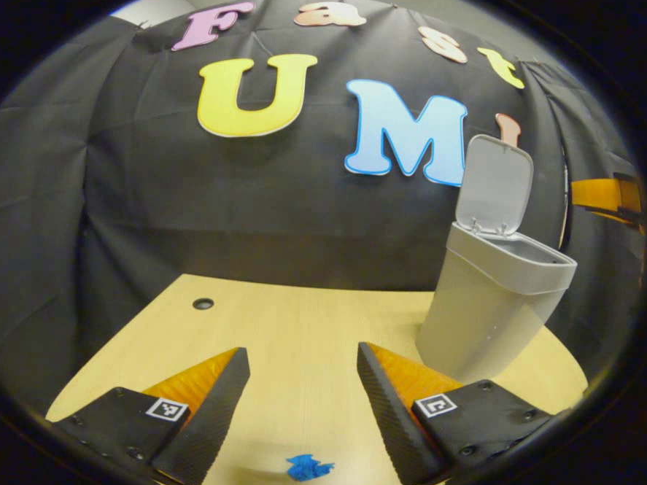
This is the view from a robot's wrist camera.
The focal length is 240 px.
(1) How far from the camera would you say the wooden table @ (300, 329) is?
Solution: roughly 49.1 cm
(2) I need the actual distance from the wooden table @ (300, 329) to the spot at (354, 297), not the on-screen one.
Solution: roughly 22.5 cm
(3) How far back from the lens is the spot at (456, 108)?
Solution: roughly 52.8 cm
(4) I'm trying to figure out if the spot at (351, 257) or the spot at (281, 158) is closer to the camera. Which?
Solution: the spot at (281, 158)
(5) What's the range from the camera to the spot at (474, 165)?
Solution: roughly 35.6 cm
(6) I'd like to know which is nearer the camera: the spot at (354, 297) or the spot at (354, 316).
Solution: the spot at (354, 316)
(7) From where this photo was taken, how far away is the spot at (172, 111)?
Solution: roughly 49.0 cm
